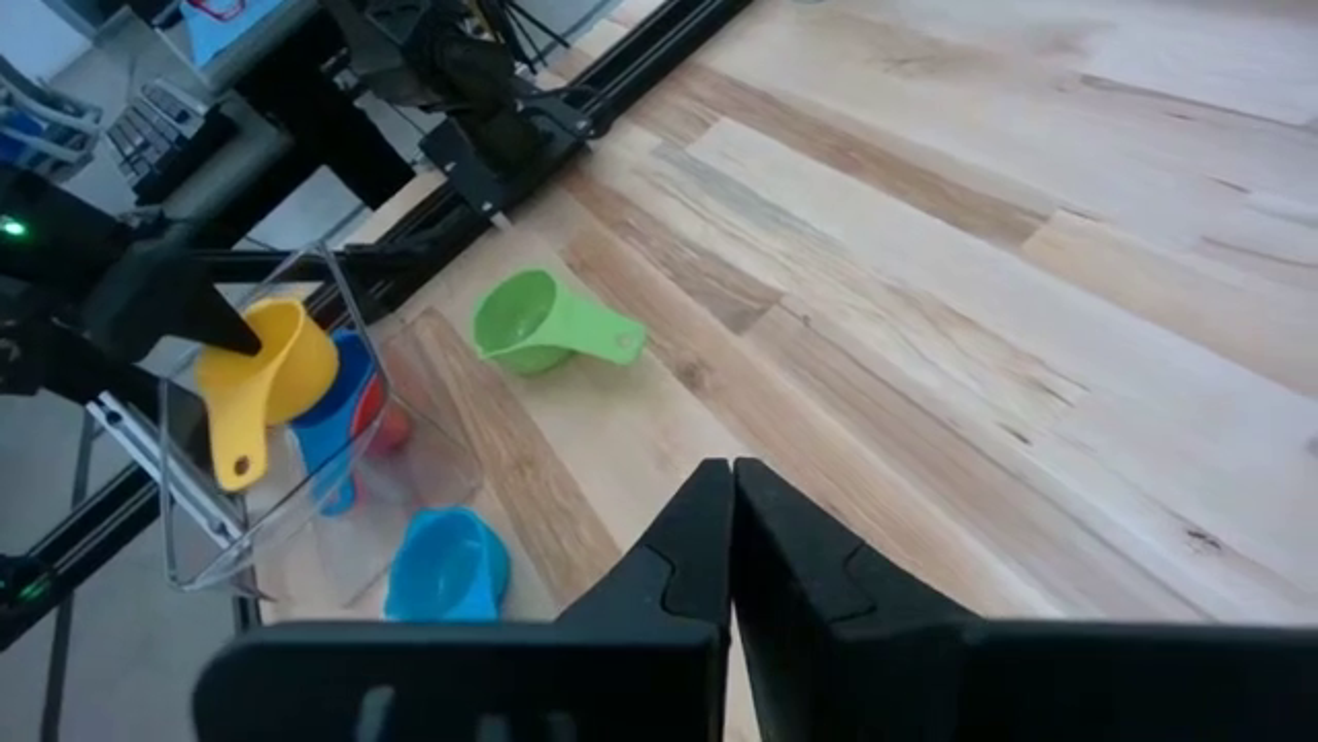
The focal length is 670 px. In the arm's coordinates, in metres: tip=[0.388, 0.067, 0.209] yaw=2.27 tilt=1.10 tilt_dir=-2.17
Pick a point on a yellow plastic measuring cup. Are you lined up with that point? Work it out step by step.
Yellow plastic measuring cup: pixel (262, 388)
Spot straight below the gripper: (948, 726)
Gap right in the image ≈ -0.330 m
Gap up in the image ≈ 0.187 m
Image right, in the arm's axes = (cos(yaw), sin(yaw)) = (cos(2.27), sin(2.27)) = (-0.644, 0.765)
Image up, in the arm's axes = (-sin(yaw), cos(yaw)) = (-0.765, -0.644)
Move = gap right · image right + gap up · image up = -0.330 · (-0.644, 0.765) + 0.187 · (-0.765, -0.644) = (0.069, -0.373) m
Target = tip + move = (0.388, 0.067) + (0.069, -0.373) = (0.457, -0.306) m
Distance to move = √(0.069² + (-0.373)²) = 0.379 m
Lined up (within 0.02 m)? 0.379 ≥ 0.02, so no
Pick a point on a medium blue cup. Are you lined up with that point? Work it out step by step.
Medium blue cup: pixel (449, 563)
Spot straight below the gripper: (948, 726)
Gap right in the image ≈ -0.252 m
Gap up in the image ≈ 0.102 m
Image right, in the arm's axes = (cos(yaw), sin(yaw)) = (cos(2.27), sin(2.27)) = (-0.644, 0.765)
Image up, in the arm's axes = (-sin(yaw), cos(yaw)) = (-0.765, -0.644)
Move = gap right · image right + gap up · image up = -0.252 · (-0.644, 0.765) + 0.102 · (-0.765, -0.644) = (0.084, -0.258) m
Target = tip + move = (0.388, 0.067) + (0.084, -0.258) = (0.472, -0.191) m
Distance to move = √(0.084² + (-0.258)²) = 0.271 m
Lined up (within 0.02 m)? 0.271 ≥ 0.02, so no
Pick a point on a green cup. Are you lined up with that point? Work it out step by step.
Green cup: pixel (542, 322)
Spot straight below the gripper: (948, 726)
Gap right in the image ≈ -0.199 m
Gap up in the image ≈ 0.263 m
Image right, in the arm's axes = (cos(yaw), sin(yaw)) = (cos(2.27), sin(2.27)) = (-0.644, 0.765)
Image up, in the arm's axes = (-sin(yaw), cos(yaw)) = (-0.765, -0.644)
Move = gap right · image right + gap up · image up = -0.199 · (-0.644, 0.765) + 0.263 · (-0.765, -0.644) = (-0.073, -0.322) m
Target = tip + move = (0.388, 0.067) + (-0.073, -0.322) = (0.315, -0.255) m
Distance to move = √((-0.073)² + (-0.322)²) = 0.330 m
Lined up (within 0.02 m)? 0.330 ≥ 0.02, so no
